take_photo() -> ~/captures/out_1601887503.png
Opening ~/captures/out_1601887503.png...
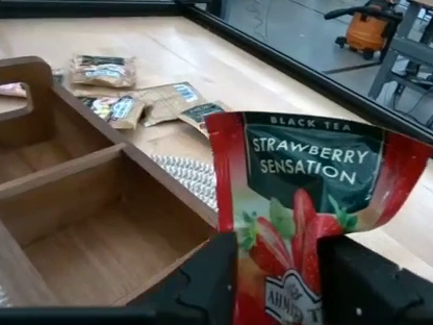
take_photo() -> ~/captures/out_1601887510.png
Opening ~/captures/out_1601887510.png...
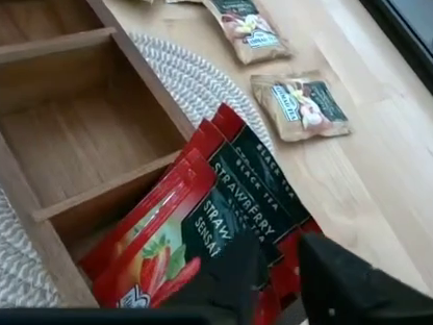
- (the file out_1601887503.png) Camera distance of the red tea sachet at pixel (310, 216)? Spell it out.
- eighty-seven millimetres
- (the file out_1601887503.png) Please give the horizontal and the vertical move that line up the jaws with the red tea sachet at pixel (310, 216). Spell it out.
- right seven millimetres / up sixteen millimetres
